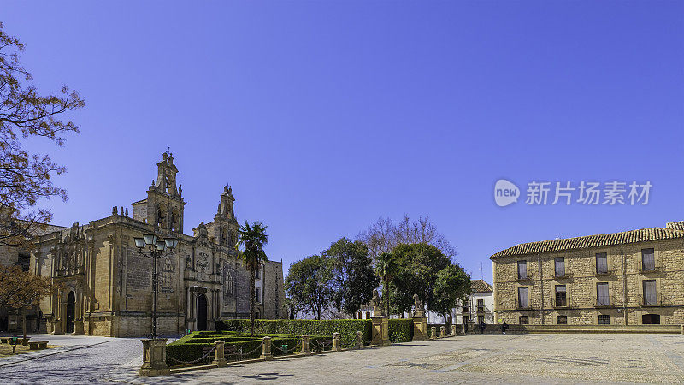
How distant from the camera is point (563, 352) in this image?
72.7ft

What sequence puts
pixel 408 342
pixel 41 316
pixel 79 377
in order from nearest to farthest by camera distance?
pixel 79 377 < pixel 408 342 < pixel 41 316

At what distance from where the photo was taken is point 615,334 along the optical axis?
1555 inches

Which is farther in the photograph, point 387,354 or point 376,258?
point 376,258

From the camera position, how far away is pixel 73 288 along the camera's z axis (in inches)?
1480

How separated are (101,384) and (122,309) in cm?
2309

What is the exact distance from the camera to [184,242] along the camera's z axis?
42.9 metres

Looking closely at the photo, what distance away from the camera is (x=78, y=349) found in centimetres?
2478

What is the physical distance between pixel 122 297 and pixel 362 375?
25.7 meters

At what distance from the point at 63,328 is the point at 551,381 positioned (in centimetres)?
3694

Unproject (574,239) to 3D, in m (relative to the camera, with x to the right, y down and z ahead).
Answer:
(23.29, 4.74, 49.38)

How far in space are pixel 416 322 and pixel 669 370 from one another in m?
21.7

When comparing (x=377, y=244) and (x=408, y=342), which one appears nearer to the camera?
(x=408, y=342)

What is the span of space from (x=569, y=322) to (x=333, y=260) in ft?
77.5

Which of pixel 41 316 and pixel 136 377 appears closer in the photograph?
pixel 136 377

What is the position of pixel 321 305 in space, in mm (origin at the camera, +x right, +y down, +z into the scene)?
(-1992, 10691, 46969)

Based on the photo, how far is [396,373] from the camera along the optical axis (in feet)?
50.9

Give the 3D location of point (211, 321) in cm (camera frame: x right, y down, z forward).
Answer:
(-1189, 1174, 4506)

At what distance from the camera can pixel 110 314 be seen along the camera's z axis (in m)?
34.4

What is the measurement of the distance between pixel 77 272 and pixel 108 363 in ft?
70.9

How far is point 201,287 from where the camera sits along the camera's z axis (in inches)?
1721

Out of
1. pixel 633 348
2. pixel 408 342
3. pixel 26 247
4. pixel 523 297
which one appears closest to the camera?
pixel 26 247

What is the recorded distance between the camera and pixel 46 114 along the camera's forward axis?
683 inches
